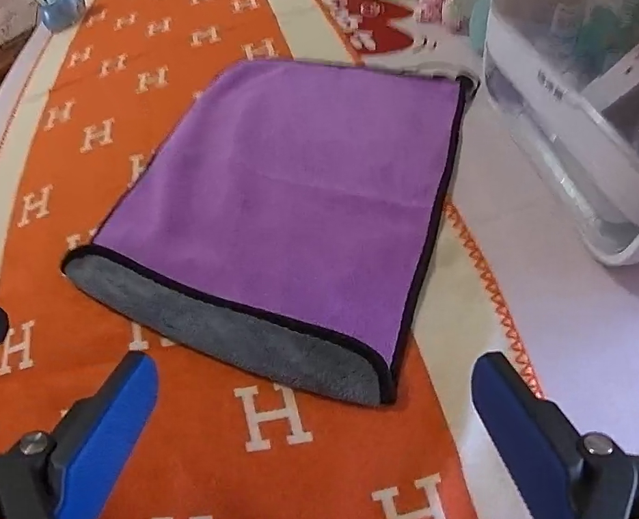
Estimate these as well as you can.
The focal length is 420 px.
From the viewpoint of this photo, the point at (166, 194) is 36.8cm away.
Measured from the camera, the point at (225, 167) is 37.9cm away.
From the camera's viewpoint, the farther of the point at (597, 418) and the point at (41, 232) is the point at (41, 232).
The camera depth at the point at (456, 271) is 30.7cm.
The estimated depth of the point at (161, 344) from the camera is 30.0cm.
